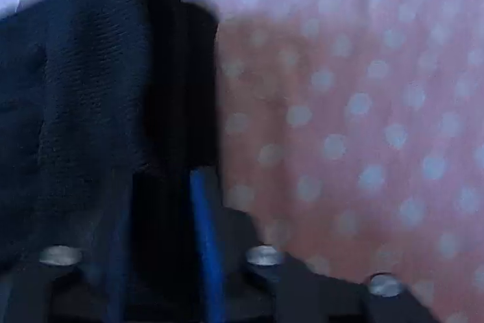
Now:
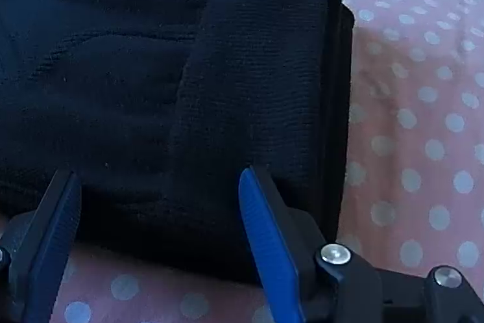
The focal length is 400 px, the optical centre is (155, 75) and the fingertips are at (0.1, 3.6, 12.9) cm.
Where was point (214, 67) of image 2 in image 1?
[64, 126]
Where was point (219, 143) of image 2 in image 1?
[81, 204]
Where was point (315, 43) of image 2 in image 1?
[140, 74]
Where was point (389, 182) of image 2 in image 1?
[283, 198]
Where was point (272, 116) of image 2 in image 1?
[118, 162]
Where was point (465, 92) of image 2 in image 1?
[372, 60]
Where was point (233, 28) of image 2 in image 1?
[71, 80]
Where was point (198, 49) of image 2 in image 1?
[48, 109]
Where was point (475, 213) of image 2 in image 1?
[392, 209]
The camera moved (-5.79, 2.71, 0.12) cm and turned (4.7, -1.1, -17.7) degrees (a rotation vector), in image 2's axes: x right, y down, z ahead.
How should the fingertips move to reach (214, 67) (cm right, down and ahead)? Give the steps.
Match in image 1: (64, 126)
Lens distortion: small
Without the rotation = (64, 126) rotated by (-4.7, 1.1, 17.7) degrees = (55, 130)
Disparity in x = 55 - 214 = -159 px
Pixels from centre = 55 - 155 = -100 px
Depth = (focal length · move right - pixels from centre · move ahead) / disparity = (400 · (-5.79) - (-100) · 0.12) / (-159) = (-2316 - (-12)) / (-159) = -2304 / (-159) = 14.5 cm
Right of the camera = (x - centre x) · depth / focal length = (214 - 155) · 14.5 / 400 = 2.1 cm
Down from the camera = (y - centre y) · depth / focal length = (67 - 75) · 14.5 / 400 = -0.3 cm
Offset = (right, down, depth) - fingertips = (2.1, -0.3, 14.5) - (0.1, 3.6, 12.9) = (2.0, -3.9, 1.6) cm
Between the fingers? no
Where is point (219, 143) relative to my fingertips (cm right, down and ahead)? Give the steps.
Match in image 1: (81, 204)
Lens distortion: small
Without the rotation = (81, 204) rotated by (-4.7, 1.1, 17.7) degrees = (45, 212)
Disparity in x = 45 - 219 = -174 px
Pixels from centre = 45 - 155 = -110 px
Depth = (focal length · move right - pixels from centre · move ahead) / disparity = (400 · (-5.79) - (-110) · 0.12) / (-174) = (-2316 - (-13.2)) / (-174) = -2302.8 / (-174) = 13.2 cm
Right of the camera = (x - centre x) · depth / focal length = (219 - 155) · 13.2 / 400 = 2.1 cm
Down from the camera = (y - centre y) · depth / focal length = (143 - 75) · 13.2 / 400 = 2.2 cm
Offset = (right, down, depth) - fingertips = (2.1, 2.2, 13.2) - (0.1, 3.6, 12.9) = (2.0, -1.4, 0.3) cm
Between the fingers? maybe
